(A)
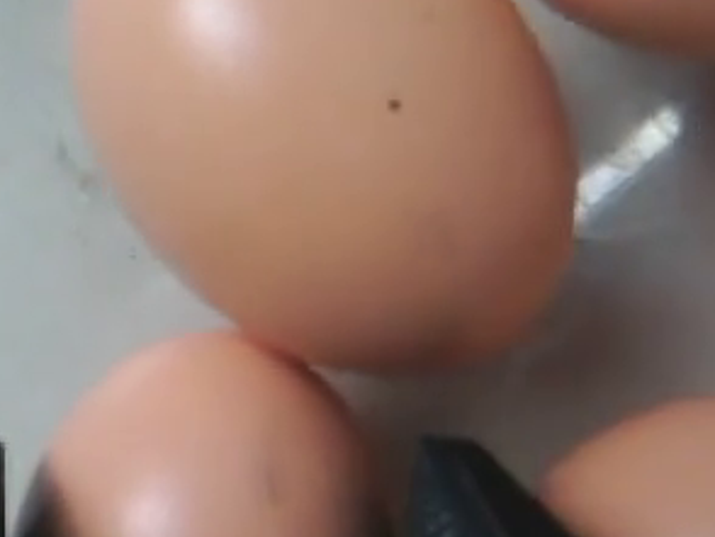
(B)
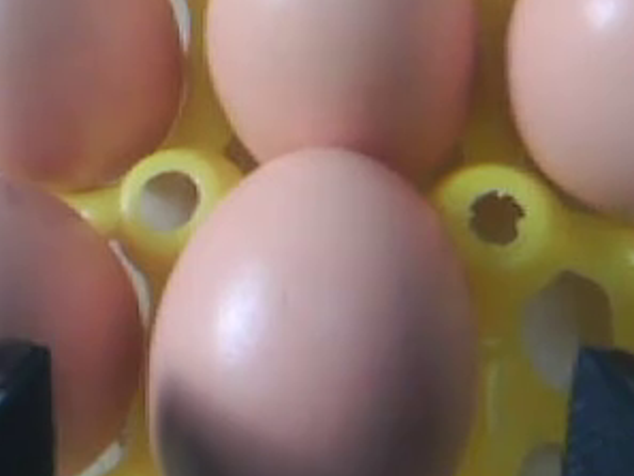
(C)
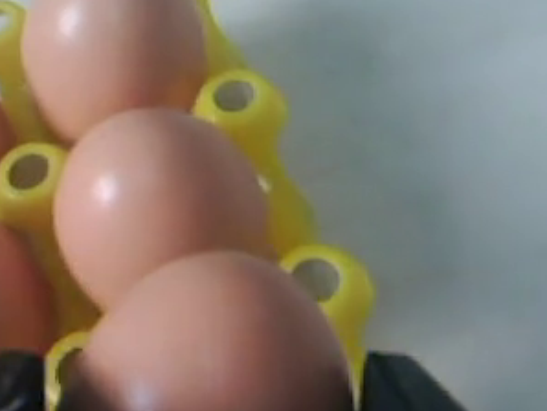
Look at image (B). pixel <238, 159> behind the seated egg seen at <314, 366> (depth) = 46 millimetres
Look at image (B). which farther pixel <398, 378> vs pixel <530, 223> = Pixel <530, 223>
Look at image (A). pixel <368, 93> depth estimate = 98 millimetres
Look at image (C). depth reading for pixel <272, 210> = 196 millimetres
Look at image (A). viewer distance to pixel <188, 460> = 106 millimetres
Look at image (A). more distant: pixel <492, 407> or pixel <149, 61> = Pixel <492, 407>
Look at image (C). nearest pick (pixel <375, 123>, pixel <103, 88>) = Pixel <103, 88>
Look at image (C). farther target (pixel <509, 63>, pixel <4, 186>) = Pixel <509, 63>
